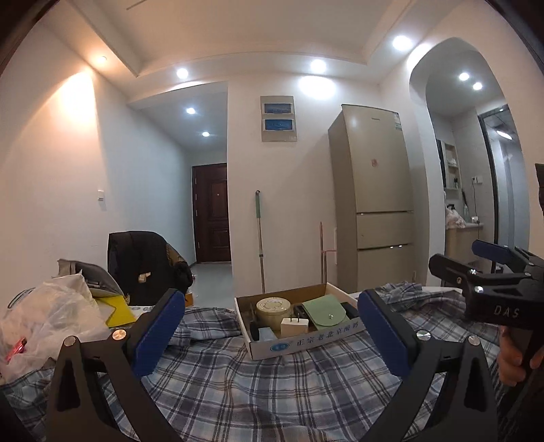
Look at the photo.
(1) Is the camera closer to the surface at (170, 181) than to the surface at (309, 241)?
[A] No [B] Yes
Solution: A
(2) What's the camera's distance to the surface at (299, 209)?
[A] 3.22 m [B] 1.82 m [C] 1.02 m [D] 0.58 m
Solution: B
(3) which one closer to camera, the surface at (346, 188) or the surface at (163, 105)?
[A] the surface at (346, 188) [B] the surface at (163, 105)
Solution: A
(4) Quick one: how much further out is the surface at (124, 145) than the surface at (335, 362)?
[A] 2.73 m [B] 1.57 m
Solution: B
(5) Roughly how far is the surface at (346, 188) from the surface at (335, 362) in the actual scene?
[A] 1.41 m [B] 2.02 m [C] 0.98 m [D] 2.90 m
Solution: A
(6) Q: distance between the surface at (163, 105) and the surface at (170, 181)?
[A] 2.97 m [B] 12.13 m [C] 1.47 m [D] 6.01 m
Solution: C
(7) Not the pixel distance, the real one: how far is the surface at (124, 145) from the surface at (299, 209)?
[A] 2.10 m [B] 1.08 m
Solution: A
